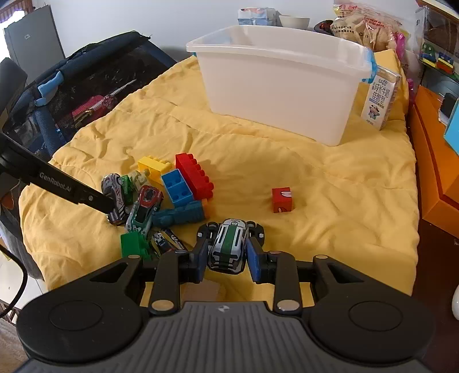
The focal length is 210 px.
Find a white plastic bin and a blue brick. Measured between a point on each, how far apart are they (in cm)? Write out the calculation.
White plastic bin: pixel (290, 79), depth ≈ 24.4 cm
Blue brick: pixel (179, 192), depth ≈ 24.0 cm
Gap in the image plane ≈ 20.2 cm
Depth gap = 24.4 − 24.0 = 0.4 cm
Distance = √(gap in the image plane² + depth gap²) = √(20.2² + 0.4²) = 20.2 cm
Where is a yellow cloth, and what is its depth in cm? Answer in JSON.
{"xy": [354, 213], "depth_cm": 21.5}
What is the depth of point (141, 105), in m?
0.42
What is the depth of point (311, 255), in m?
0.19
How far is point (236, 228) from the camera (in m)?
0.14
